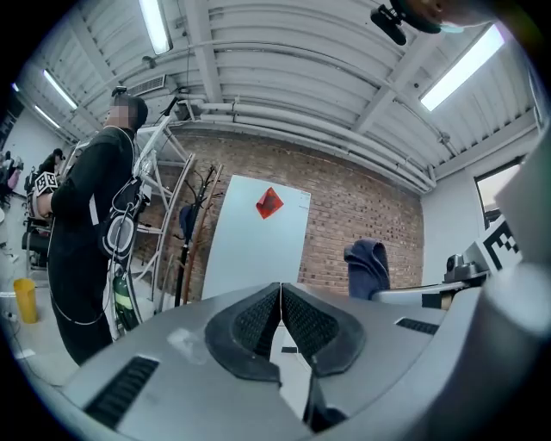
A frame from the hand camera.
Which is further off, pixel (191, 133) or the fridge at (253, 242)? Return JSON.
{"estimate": "pixel (191, 133)"}
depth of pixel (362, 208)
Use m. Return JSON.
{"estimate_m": 1.56}
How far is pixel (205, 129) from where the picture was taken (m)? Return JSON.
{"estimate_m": 1.52}
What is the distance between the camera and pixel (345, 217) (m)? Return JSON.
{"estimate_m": 1.50}
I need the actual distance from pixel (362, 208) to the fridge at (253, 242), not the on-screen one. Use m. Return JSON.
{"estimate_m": 1.54}
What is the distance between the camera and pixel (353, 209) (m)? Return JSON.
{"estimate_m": 1.54}
